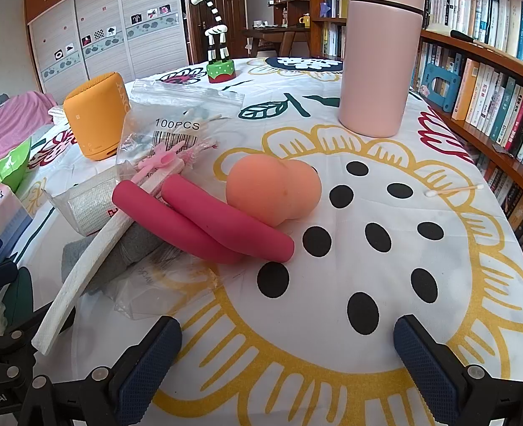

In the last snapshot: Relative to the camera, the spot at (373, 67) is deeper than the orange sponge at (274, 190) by 5.6 cm.
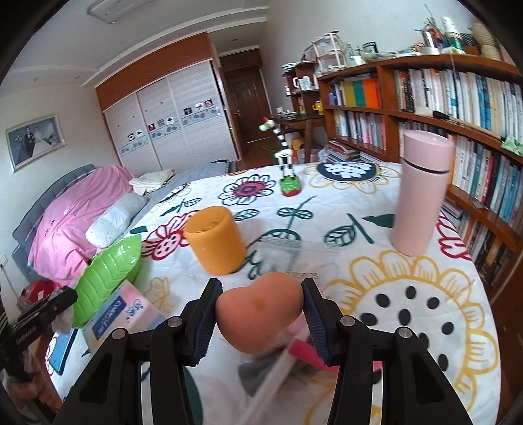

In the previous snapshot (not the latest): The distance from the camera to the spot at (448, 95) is 59.1 cm.
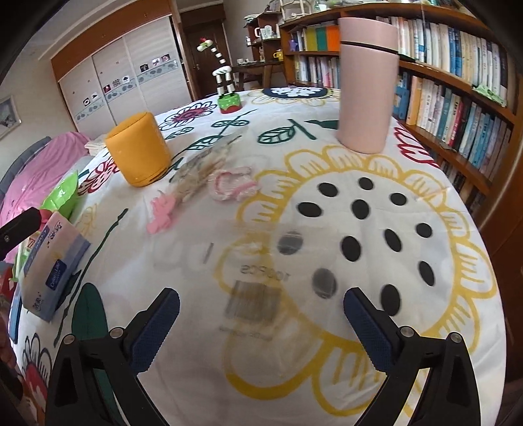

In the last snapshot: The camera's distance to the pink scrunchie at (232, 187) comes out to 18.4 cm.
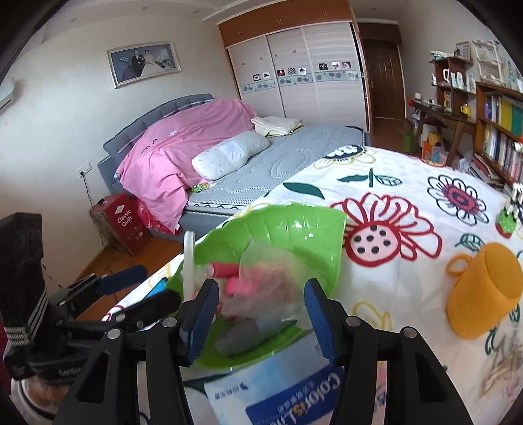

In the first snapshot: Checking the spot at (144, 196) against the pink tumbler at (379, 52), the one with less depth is the spot at (144, 196).
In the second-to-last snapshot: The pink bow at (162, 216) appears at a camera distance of 16.8 cm.
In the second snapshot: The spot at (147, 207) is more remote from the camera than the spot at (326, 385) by 150.7 cm.
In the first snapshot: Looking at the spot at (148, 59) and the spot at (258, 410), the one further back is the spot at (148, 59).
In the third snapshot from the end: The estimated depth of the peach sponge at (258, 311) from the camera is 9.0 cm.
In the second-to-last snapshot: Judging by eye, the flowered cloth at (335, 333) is 10.1 cm from the camera.
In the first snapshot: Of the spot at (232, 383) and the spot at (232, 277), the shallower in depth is the spot at (232, 383).
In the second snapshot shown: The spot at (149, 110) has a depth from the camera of 273.0 cm.
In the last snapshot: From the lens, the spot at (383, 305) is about 17.1 cm away.
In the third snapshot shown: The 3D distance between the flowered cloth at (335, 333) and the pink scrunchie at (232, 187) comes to 14.8 cm.
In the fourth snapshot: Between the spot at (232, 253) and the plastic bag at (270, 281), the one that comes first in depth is the plastic bag at (270, 281).
